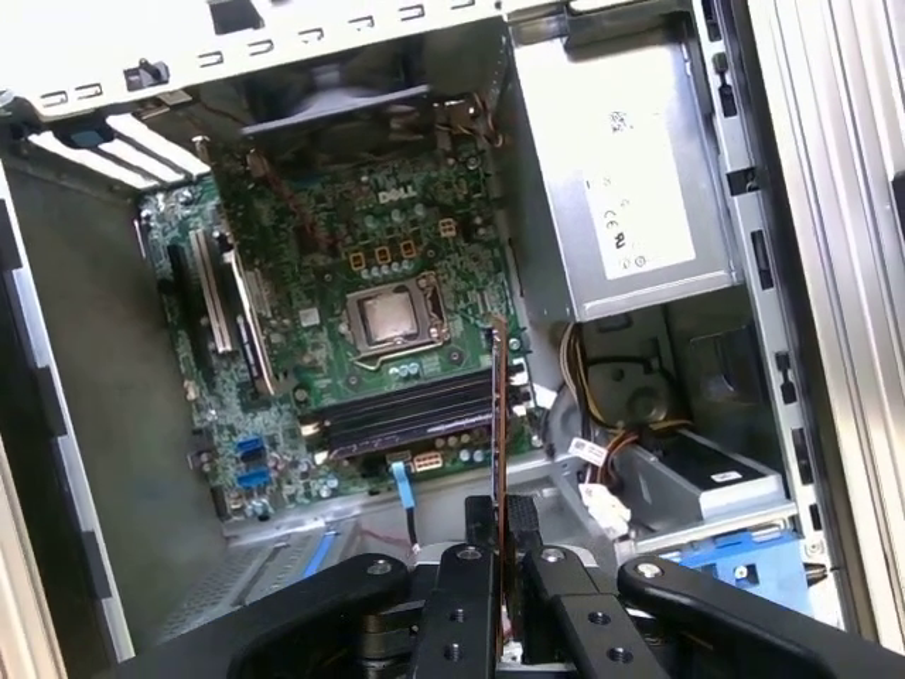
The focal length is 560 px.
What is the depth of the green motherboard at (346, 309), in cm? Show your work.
Physical size ≈ 24.3 cm
Edge pixels: (176, 345), (508, 276)
Apparent size = √((508 - 176)² + (345 - 276)²) = 339 px
Depth = focal length · physical size / apparent size = 560 · 24.3 / 339 = 40.1 cm
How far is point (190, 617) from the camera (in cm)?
29.9
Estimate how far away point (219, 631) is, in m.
0.085
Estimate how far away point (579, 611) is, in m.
0.092
